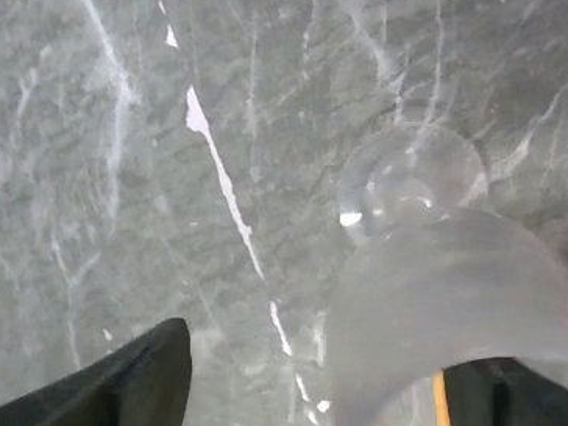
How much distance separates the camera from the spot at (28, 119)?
33.4 centimeters, roughly.
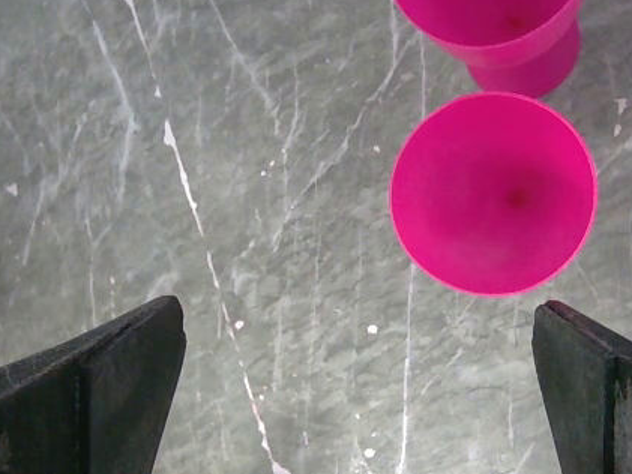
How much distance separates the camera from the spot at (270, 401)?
47.1 centimeters, roughly.
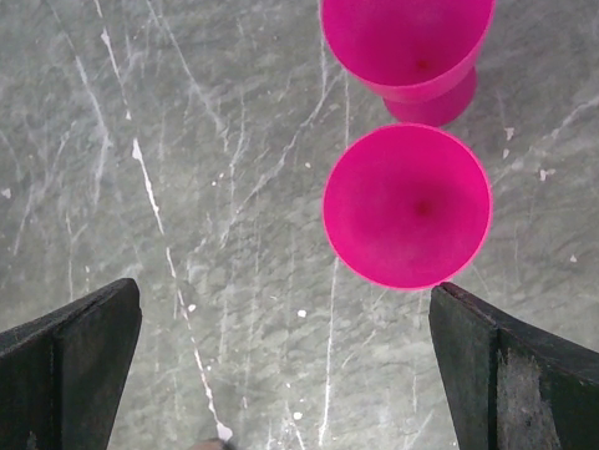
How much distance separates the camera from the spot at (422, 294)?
40.2 centimeters, roughly.
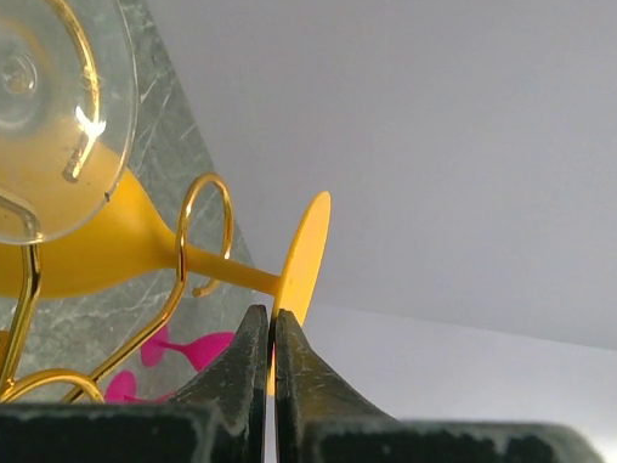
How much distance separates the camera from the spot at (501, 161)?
68.2 centimeters, roughly.
